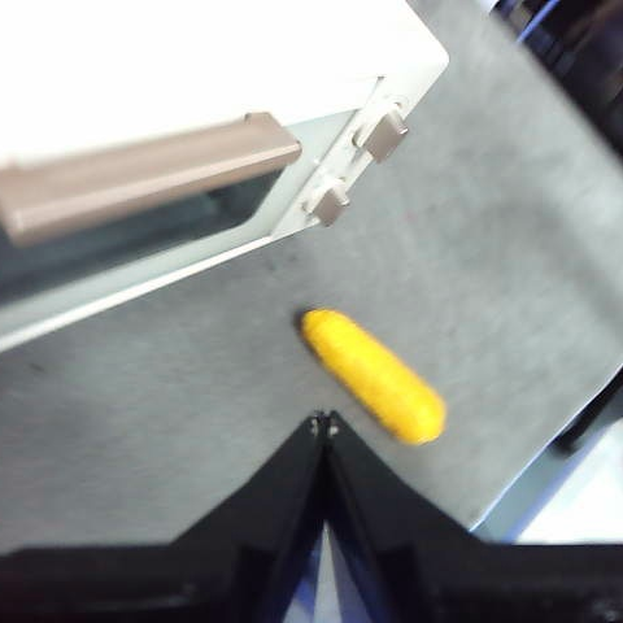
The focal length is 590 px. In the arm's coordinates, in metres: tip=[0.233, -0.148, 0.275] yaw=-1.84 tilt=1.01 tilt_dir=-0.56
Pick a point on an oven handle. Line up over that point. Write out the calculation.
Oven handle: at (133, 177)
Where the gripper would land: (123, 612)
Gap right in the picture ≈ -0.050 m
Gap up in the picture ≈ 0.120 m
Picture right, in the arm's axes = (cos(yaw), sin(yaw)) = (cos(-1.84), sin(-1.84)) = (-0.266, -0.964)
Picture up, in the arm's axes = (-sin(yaw), cos(yaw)) = (0.964, -0.266)
Move = gap right × picture right + gap up × picture up = -0.050 × (-0.266, -0.964) + 0.120 × (0.964, -0.266) = (0.129, 0.016) m
Target = tip + move = (0.233, -0.148) + (0.129, 0.016) = (0.362, -0.132) m
Length of the move = √(0.129² + 0.016²) = 0.130 m
Lined up already (within 0.02 m)? 0.130 ≥ 0.02, so no
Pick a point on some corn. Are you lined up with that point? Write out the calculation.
Corn: at (371, 377)
Where the gripper would land: (123, 612)
Gap right in the picture ≈ 0.147 m
Gap up in the picture ≈ 0.161 m
Picture right, in the arm's axes = (cos(yaw), sin(yaw)) = (cos(-1.84), sin(-1.84)) = (-0.266, -0.964)
Picture up, in the arm's axes = (-sin(yaw), cos(yaw)) = (0.964, -0.266)
Move = gap right × picture right + gap up × picture up = 0.147 × (-0.266, -0.964) + 0.161 × (0.964, -0.266) = (0.116, -0.185) m
Target = tip + move = (0.233, -0.148) + (0.116, -0.185) = (0.349, -0.333) m
Length of the move = √(0.116² + (-0.185)²) = 0.218 m
Lined up (within 0.02 m)? 0.218 ≥ 0.02, so no
